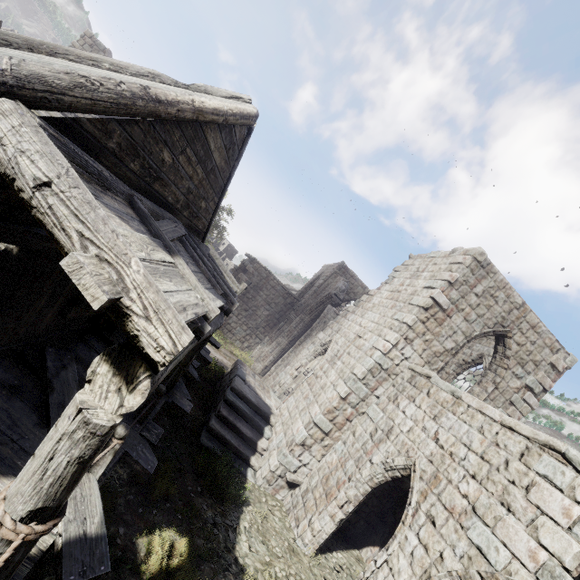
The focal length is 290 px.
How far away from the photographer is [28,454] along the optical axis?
355 centimetres

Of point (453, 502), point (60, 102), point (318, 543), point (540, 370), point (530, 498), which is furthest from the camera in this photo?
point (540, 370)

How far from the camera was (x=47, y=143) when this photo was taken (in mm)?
2398

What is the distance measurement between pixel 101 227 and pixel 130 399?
148 cm

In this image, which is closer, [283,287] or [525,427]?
[525,427]

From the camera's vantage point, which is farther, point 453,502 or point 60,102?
point 453,502

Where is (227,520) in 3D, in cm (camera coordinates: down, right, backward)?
(537, -144, -675)

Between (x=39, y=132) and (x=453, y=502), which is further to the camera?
(x=453, y=502)

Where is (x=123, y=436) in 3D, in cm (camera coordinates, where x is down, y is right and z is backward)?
(199, -226, -394)

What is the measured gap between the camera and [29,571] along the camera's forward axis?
283cm

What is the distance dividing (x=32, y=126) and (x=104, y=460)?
156 inches

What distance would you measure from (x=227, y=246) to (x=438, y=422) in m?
74.0

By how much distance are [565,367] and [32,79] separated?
1574cm

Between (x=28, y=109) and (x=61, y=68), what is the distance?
0.58 metres

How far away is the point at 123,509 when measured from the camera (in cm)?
515

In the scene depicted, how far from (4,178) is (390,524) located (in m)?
12.9

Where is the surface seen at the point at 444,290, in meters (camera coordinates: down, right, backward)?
(0.02, 5.34, -10.02)

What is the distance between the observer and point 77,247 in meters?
2.29

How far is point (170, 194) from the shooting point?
20.3 ft

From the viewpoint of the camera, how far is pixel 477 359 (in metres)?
14.0

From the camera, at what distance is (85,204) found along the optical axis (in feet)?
7.79

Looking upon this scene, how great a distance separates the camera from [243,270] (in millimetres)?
26484

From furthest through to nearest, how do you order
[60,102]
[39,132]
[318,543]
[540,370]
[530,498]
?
[540,370] > [318,543] > [530,498] > [60,102] > [39,132]
